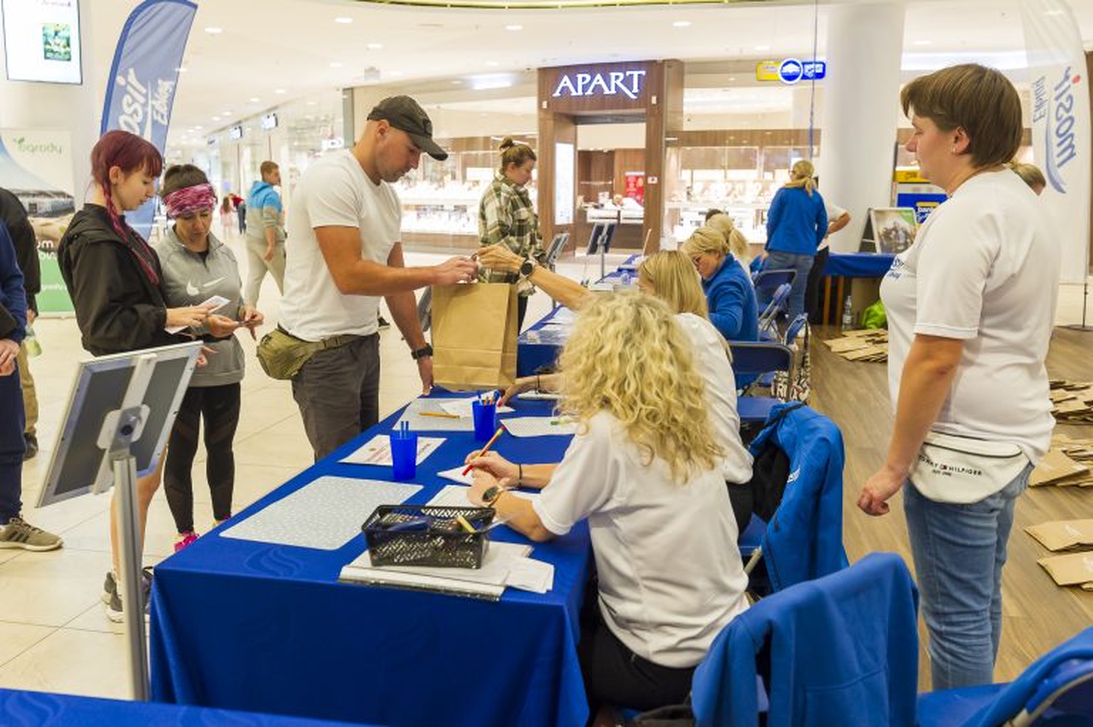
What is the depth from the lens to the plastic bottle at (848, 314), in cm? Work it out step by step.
Opposite edges: (847, 295), (847, 329)
Physical size across the line of sight ~ 34.4 cm
Size in pixels = 329 - 295 = 34 px
Focal length ~ 910 px
Distance from the camera = focal length * physical size / size in pixels = 910 * 34.4 / 34 = 920.7 cm
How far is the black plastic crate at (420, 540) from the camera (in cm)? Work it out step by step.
Opposite edges: (362, 532), (488, 535)
Physical size across the line of sight ~ 22.5 cm
Size in pixels = sqrt((488 - 362)**2 + (535 - 532)**2) = 126 px
Distance from the camera = focal length * physical size / size in pixels = 910 * 22.5 / 126 = 162.5 cm
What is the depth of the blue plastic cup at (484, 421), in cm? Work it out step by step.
Opposite edges: (483, 401), (484, 442)
Physical size across the line of sight ~ 11.2 cm
Size in pixels = sqrt((484 - 483)**2 + (442 - 401)**2) = 41 px
Distance from the camera = focal length * physical size / size in pixels = 910 * 11.2 / 41 = 248.6 cm
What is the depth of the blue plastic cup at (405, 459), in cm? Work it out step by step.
Opposite edges: (403, 431), (403, 481)
Physical size across the line of sight ~ 11.8 cm
Size in pixels = 481 - 431 = 50 px
Distance from the camera = focal length * physical size / size in pixels = 910 * 11.8 / 50 = 214.8 cm
